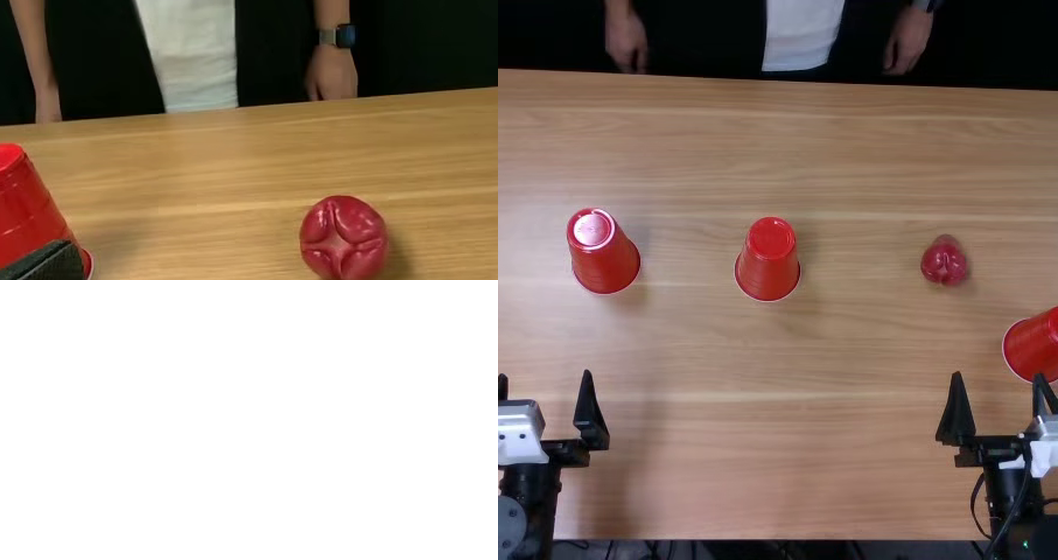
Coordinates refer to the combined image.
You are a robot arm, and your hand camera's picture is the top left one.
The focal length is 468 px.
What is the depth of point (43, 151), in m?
0.592
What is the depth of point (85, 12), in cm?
65.1
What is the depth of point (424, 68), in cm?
89.3
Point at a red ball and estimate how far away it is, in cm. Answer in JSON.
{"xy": [345, 240], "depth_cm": 31.8}
